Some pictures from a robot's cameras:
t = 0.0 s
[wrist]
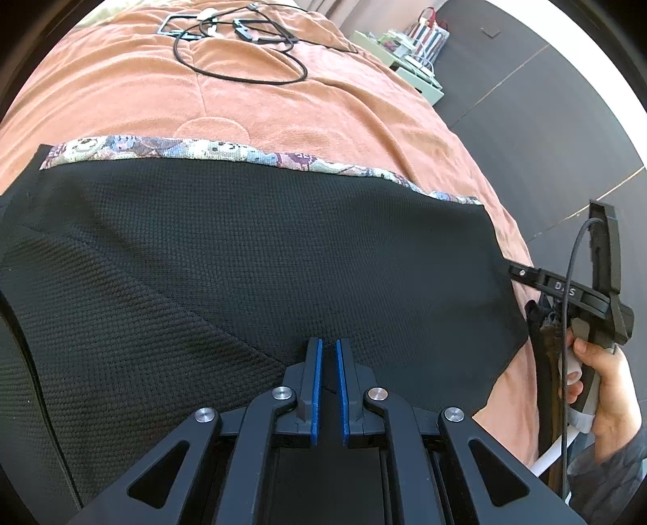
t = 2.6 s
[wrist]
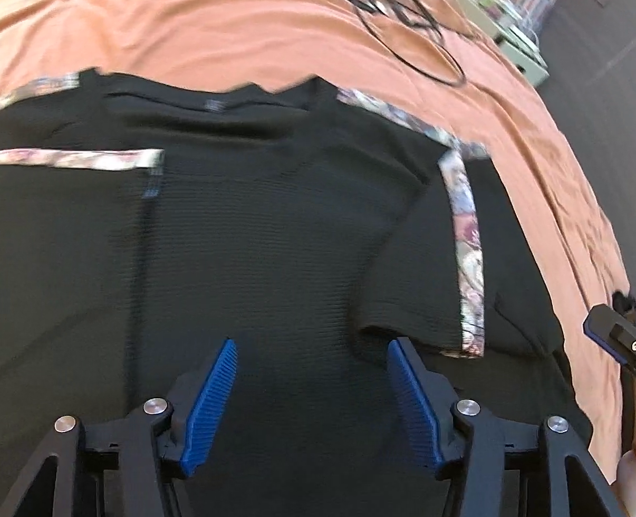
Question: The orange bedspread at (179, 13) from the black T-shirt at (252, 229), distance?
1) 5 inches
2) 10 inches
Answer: 2

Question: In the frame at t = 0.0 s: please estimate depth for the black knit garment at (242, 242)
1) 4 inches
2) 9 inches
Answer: 1

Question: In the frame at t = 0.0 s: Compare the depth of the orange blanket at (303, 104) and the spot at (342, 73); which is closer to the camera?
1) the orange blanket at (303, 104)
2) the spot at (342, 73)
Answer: 1

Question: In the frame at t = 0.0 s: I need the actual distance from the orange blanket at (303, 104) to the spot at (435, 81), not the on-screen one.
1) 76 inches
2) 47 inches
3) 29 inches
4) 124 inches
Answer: 2

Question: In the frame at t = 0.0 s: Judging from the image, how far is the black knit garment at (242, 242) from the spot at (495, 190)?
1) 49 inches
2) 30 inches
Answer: 1

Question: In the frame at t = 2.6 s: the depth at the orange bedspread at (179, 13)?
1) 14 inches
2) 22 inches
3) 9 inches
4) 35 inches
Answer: 3

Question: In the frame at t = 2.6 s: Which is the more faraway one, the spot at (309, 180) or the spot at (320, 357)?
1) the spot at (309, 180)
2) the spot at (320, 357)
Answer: 1

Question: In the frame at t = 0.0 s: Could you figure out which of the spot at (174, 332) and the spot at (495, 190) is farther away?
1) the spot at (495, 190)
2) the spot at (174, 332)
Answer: 1

